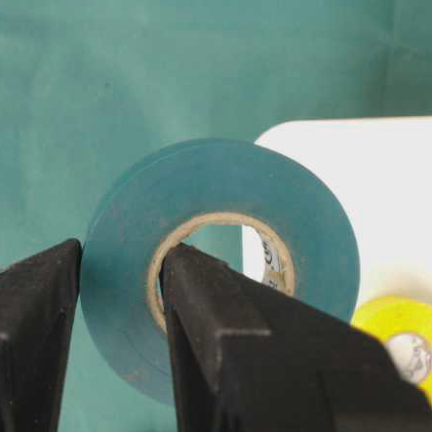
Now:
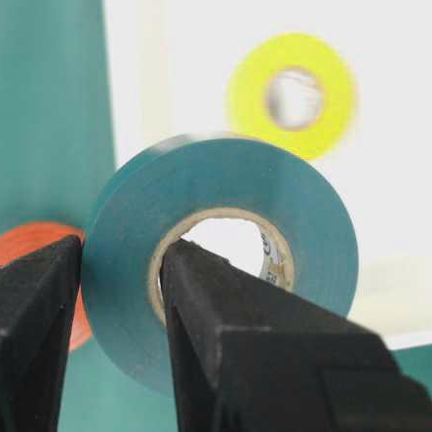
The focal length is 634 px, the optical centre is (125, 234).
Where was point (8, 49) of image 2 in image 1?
hidden
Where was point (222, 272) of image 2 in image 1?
on the gripper
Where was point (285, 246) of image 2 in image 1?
moved
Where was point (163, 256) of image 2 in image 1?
moved
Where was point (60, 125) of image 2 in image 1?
hidden
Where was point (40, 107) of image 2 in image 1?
hidden
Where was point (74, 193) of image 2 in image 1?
hidden
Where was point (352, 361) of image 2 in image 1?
on the gripper
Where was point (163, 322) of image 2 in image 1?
moved
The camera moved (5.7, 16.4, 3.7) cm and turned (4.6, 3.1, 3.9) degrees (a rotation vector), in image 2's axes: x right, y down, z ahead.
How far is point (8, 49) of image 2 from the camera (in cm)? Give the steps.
In image 1: hidden, so can't triangulate
Estimated depth ≈ 34.8 cm
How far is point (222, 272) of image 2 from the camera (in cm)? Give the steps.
In image 1: it moves with the camera, so can't triangulate
Estimated depth ≈ 12.2 cm
